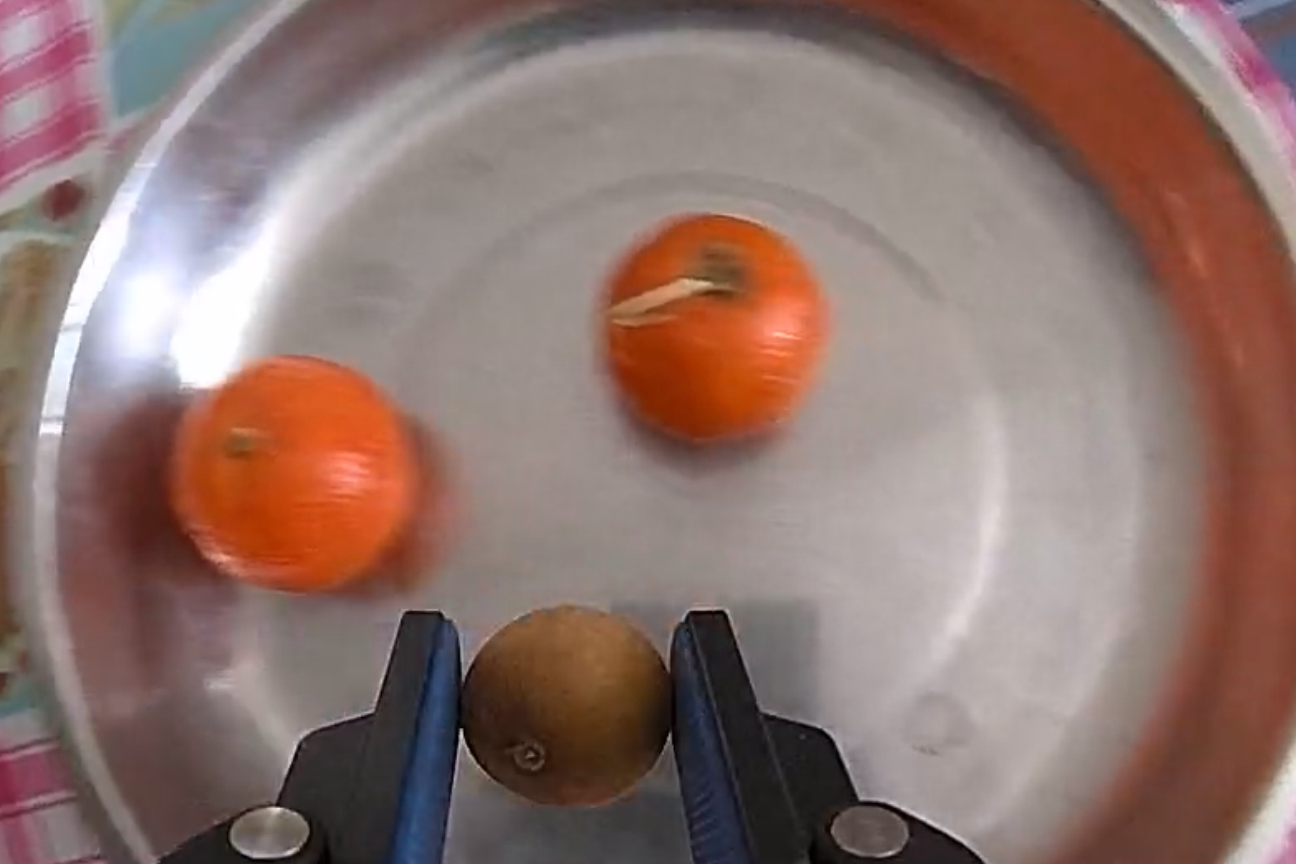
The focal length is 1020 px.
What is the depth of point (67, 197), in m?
0.21
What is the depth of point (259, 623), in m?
0.18
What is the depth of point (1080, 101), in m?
0.17
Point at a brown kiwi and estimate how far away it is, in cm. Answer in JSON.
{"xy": [561, 705], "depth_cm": 11.6}
